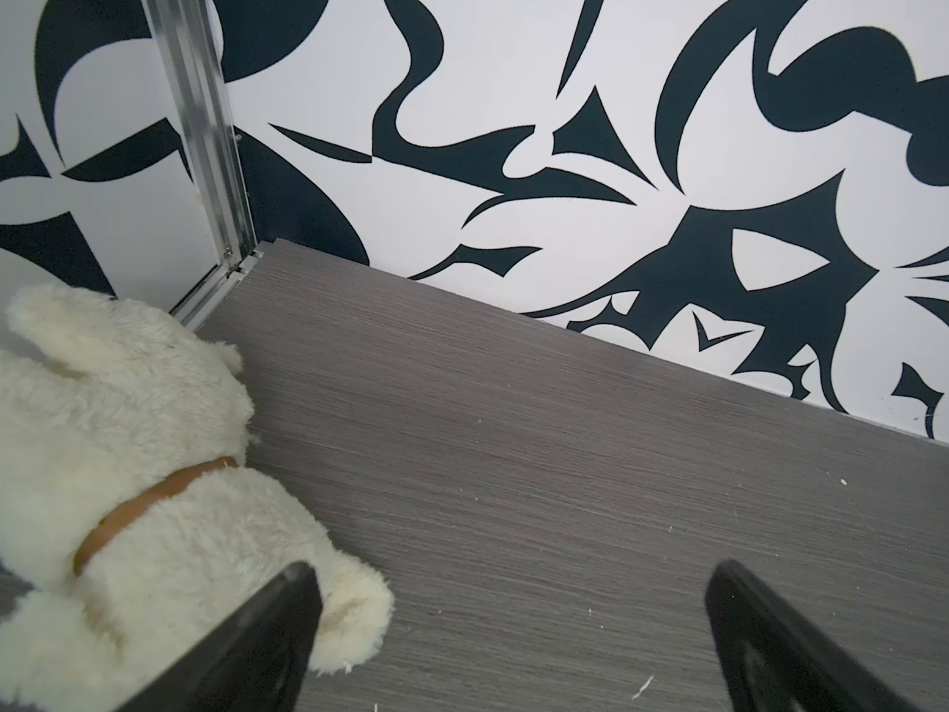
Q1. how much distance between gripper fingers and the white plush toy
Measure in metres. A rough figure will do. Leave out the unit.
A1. 0.24

